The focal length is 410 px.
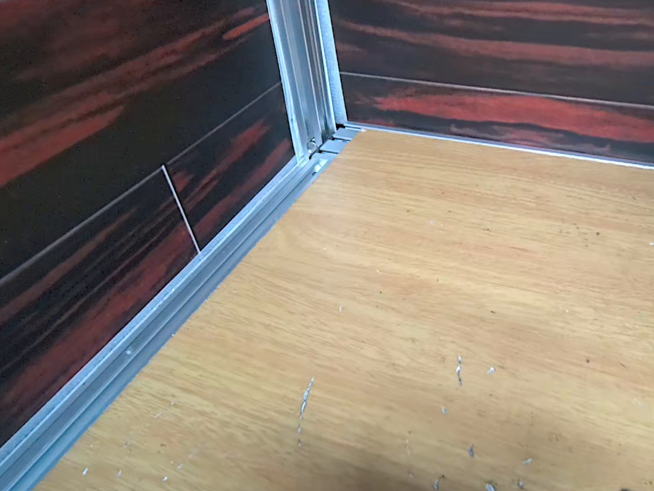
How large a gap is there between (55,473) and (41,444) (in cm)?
2.6

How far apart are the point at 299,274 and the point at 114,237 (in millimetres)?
134

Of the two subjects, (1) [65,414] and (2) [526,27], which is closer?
(1) [65,414]

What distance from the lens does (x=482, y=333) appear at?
232 millimetres

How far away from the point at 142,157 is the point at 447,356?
25.9 centimetres

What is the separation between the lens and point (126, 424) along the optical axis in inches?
9.28

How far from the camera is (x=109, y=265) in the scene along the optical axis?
0.329 m

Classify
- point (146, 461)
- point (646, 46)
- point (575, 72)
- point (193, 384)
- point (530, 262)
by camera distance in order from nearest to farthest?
point (146, 461) < point (193, 384) < point (530, 262) < point (646, 46) < point (575, 72)

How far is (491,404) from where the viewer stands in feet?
0.645

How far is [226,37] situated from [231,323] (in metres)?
0.235

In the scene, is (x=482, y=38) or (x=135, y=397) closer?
(x=135, y=397)

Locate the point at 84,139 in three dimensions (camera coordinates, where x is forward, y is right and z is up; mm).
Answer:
(305, -149, 61)

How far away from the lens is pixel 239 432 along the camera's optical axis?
216mm

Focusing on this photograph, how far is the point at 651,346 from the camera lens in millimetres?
202

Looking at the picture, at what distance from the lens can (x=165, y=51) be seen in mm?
342

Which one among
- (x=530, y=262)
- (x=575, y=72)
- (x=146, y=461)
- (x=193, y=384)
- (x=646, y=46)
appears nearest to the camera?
(x=146, y=461)

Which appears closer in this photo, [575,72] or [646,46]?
[646,46]

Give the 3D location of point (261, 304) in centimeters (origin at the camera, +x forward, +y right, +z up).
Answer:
(28.6, -4.0, -3.8)

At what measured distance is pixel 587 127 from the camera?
1.207ft

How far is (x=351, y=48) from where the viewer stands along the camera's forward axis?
439 millimetres

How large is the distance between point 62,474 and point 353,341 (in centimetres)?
15.4

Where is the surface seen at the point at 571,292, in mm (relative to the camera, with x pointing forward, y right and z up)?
(243, 160, -29)

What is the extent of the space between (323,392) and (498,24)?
328 millimetres
